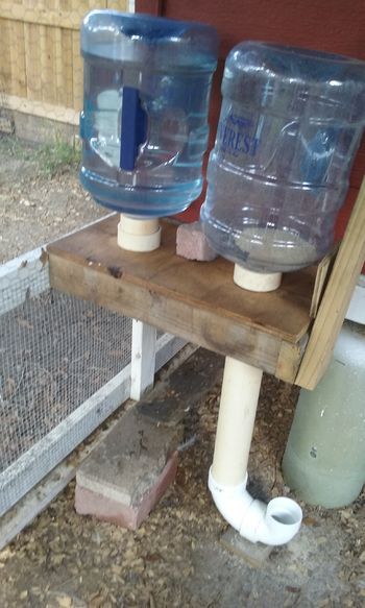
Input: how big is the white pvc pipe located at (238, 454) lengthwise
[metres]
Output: about 0.61 m
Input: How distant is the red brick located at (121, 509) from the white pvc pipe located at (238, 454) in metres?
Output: about 0.32 m
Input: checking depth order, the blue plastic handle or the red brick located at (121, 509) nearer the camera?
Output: the blue plastic handle
